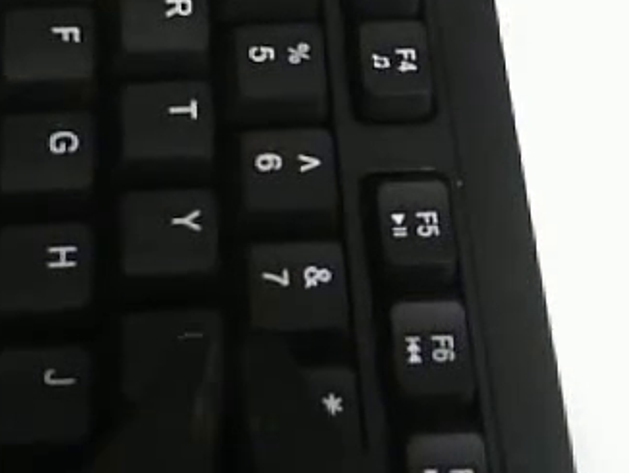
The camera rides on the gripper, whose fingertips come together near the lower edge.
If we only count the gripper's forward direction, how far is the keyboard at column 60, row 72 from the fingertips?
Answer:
51 mm
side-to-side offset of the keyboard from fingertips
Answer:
left: 26 mm
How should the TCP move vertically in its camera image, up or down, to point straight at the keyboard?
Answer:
up
